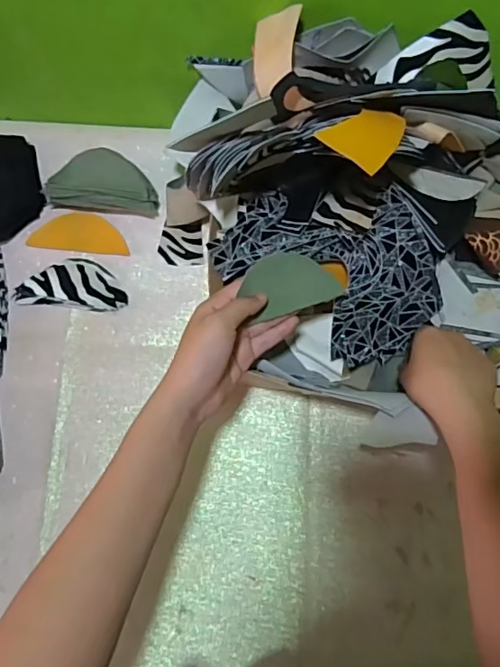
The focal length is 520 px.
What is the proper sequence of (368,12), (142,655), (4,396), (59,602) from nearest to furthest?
(59,602) → (368,12) → (142,655) → (4,396)

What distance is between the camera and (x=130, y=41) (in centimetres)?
50.7

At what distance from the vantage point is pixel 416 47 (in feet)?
1.453

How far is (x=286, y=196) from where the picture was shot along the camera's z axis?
19.35 inches

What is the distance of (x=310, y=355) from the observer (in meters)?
0.509

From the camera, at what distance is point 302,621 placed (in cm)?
50.3

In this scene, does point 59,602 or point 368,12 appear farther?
point 368,12

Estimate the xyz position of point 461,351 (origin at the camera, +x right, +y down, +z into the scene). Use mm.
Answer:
(169, 14, 406)

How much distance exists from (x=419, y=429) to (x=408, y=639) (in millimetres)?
212

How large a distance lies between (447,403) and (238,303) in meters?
0.174

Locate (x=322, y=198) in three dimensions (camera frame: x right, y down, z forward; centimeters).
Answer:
(6.7, -12.6, 47.2)

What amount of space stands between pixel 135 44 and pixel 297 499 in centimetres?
48.5

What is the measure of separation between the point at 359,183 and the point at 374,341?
0.148 meters

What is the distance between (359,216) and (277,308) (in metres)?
0.114

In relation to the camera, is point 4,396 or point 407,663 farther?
point 4,396

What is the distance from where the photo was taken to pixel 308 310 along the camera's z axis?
0.531 meters

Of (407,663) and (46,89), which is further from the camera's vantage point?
(46,89)

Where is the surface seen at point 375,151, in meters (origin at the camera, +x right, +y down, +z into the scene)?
(0.094, -0.137, 0.375)

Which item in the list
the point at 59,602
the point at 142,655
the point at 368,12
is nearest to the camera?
the point at 59,602

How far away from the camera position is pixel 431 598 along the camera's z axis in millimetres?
499

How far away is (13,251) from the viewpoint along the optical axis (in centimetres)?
60.2

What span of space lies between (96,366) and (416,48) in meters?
0.445

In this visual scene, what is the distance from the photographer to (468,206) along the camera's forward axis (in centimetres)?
49.1
